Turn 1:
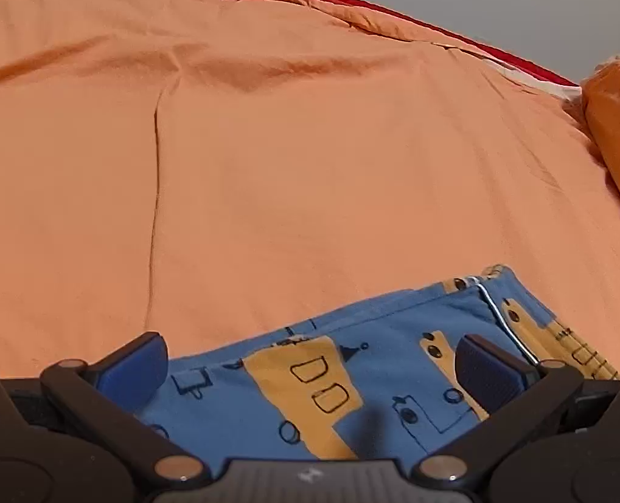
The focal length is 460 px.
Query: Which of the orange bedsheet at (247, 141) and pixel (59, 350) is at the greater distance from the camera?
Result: orange bedsheet at (247, 141)
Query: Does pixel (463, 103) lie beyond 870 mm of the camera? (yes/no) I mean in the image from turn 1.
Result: no
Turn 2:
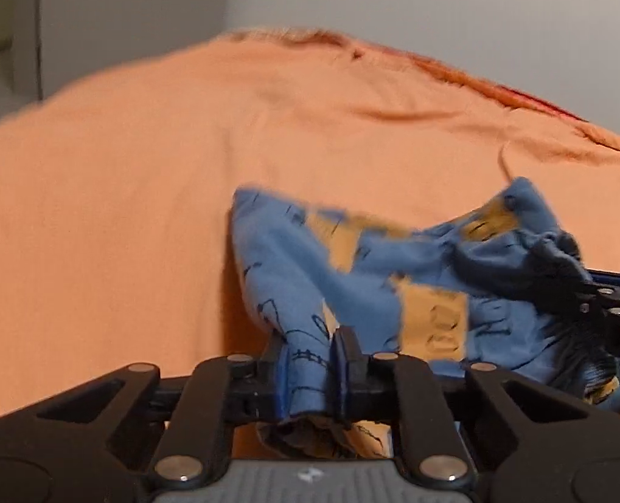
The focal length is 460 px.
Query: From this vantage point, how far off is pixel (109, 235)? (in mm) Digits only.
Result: 268
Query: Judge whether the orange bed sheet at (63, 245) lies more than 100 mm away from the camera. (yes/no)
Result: yes
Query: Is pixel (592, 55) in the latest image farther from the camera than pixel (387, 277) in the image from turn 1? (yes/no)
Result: yes
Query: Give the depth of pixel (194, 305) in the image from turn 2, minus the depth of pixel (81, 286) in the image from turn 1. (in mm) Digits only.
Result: 53
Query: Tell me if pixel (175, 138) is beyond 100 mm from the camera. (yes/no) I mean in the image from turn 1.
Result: yes
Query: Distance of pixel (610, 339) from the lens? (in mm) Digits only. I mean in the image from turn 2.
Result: 168
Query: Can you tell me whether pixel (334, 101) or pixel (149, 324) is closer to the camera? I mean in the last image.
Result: pixel (149, 324)
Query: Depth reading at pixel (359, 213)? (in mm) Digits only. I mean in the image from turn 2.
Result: 338
